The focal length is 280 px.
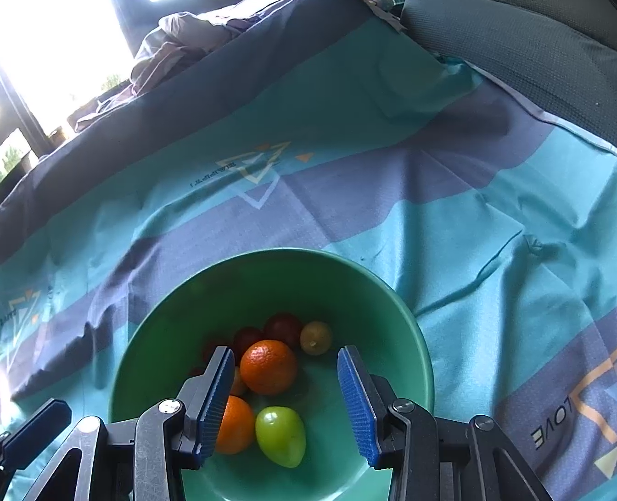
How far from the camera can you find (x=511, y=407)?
0.150 meters

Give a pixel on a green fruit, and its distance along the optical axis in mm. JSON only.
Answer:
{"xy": [279, 435], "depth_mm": 150}

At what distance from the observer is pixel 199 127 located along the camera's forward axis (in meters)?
0.501

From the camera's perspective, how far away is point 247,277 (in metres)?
0.212

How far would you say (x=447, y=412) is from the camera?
0.160m

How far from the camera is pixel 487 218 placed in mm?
295

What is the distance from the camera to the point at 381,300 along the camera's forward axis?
0.160m

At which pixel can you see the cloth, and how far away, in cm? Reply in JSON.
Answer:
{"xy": [495, 222], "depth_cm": 28.7}

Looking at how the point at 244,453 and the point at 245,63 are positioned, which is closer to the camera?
the point at 244,453

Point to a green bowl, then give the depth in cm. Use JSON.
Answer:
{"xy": [404, 331], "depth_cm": 14.2}

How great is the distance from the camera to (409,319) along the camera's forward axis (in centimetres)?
13.7

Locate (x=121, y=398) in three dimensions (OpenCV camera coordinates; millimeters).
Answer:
(-129, 100, 144)

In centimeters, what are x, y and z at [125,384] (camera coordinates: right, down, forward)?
(-12.9, 9.2, 15.3)

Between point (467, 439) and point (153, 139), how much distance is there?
0.619 m

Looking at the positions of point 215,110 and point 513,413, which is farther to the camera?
point 215,110

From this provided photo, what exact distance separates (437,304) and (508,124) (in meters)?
0.355

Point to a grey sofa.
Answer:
(542,33)

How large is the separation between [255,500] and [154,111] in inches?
24.56

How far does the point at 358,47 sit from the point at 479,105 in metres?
0.240

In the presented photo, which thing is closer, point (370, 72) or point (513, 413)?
point (513, 413)

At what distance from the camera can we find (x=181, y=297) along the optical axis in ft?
0.658
